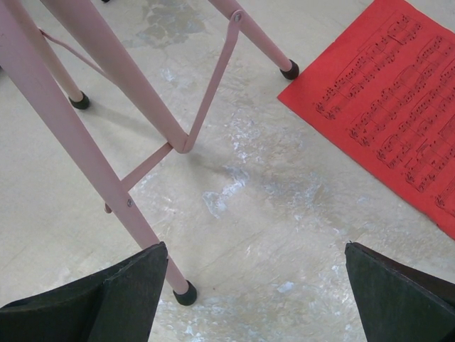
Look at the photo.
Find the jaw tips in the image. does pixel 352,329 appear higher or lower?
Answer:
lower
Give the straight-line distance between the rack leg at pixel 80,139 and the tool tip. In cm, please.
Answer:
9.8 centimeters
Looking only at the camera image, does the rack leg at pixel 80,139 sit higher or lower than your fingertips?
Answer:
higher
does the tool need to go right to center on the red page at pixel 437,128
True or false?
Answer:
true
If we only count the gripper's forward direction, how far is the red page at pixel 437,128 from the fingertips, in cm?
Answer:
19.7 centimeters
